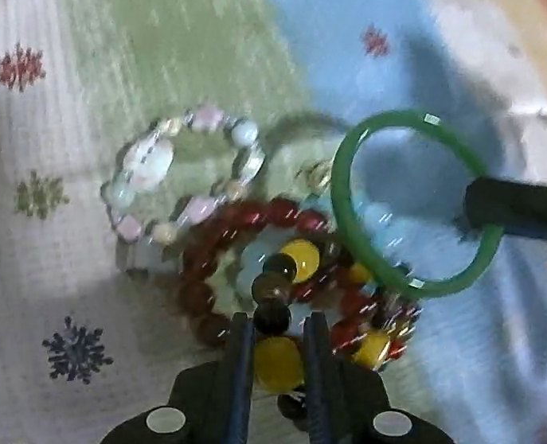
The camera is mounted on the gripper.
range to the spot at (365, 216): 0.216m
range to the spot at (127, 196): 0.176m
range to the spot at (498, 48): 0.322m
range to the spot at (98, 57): 0.193m
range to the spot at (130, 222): 0.172m
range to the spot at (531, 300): 0.235m
